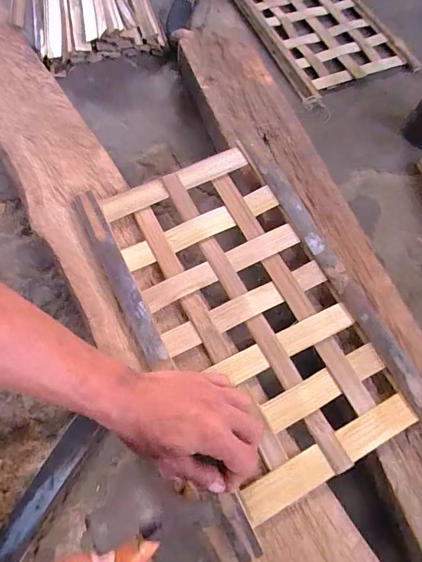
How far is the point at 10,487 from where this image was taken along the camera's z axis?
0.381 metres

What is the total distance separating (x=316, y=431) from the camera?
0.354 meters

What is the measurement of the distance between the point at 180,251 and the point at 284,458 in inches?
9.05

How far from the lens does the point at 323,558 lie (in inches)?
12.75

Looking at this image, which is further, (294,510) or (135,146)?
(135,146)

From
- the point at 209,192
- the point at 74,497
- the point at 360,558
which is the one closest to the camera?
the point at 360,558

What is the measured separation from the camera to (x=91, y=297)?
1.276ft

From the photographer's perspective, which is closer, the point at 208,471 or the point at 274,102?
the point at 208,471

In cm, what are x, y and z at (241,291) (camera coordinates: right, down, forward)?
(3.2, 1.1, 39.6)

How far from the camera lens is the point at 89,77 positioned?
1.815 ft

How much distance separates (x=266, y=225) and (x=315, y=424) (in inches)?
8.41

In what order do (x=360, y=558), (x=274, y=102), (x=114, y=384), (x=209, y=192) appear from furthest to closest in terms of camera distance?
(x=274, y=102) → (x=209, y=192) → (x=360, y=558) → (x=114, y=384)

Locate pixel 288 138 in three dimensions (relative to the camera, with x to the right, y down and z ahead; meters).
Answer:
(0.104, -0.192, 0.484)

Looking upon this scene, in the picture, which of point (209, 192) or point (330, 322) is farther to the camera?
point (209, 192)

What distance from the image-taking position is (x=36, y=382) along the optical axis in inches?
9.91

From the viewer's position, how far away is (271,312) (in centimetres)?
39.1

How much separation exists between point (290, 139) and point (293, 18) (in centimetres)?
29.7

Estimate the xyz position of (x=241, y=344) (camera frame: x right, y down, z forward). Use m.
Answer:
(0.031, 0.065, 0.383)

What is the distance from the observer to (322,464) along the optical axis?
346mm

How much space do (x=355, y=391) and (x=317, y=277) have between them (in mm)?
121

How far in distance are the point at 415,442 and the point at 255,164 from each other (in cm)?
33.3

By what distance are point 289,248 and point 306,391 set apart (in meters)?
0.153

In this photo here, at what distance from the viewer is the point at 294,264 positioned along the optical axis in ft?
1.346
